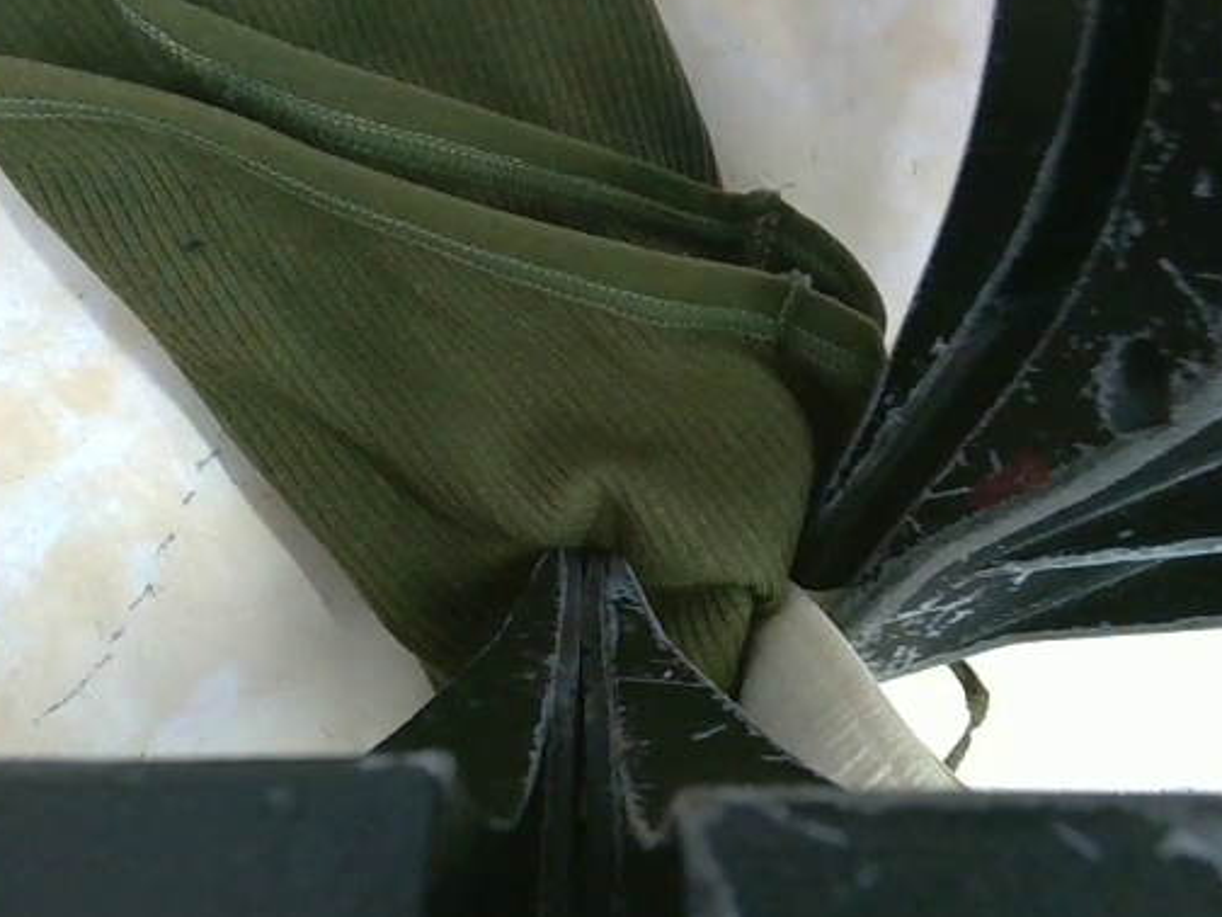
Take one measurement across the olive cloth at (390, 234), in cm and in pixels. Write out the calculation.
Actual span ≈ 8.6 cm
Opposite edges: (201, 395), (653, 13)
Apparent span = √((653 - 201)² + (395 - 13)²) = 592 px
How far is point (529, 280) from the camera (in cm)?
13.4
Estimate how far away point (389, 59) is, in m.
0.147
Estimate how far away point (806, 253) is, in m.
0.154
